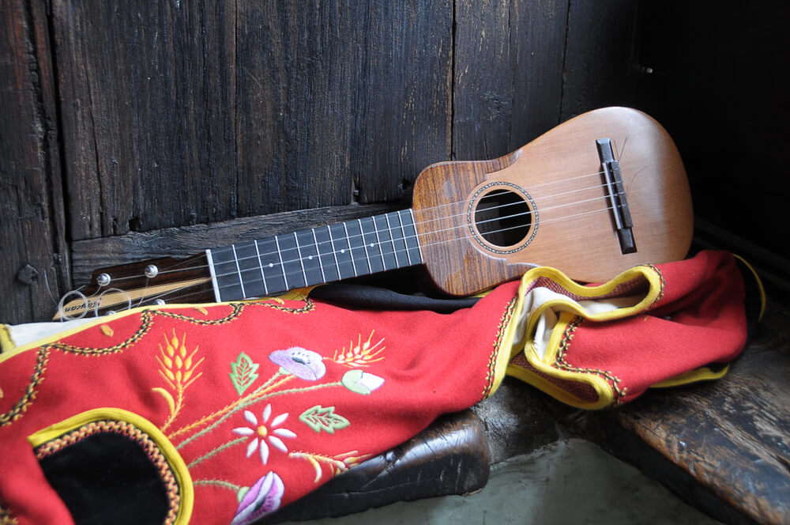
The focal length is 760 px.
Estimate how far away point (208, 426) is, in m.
0.494
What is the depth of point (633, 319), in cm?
60.7
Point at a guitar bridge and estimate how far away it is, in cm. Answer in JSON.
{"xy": [616, 196], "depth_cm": 69.1}
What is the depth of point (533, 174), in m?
0.686
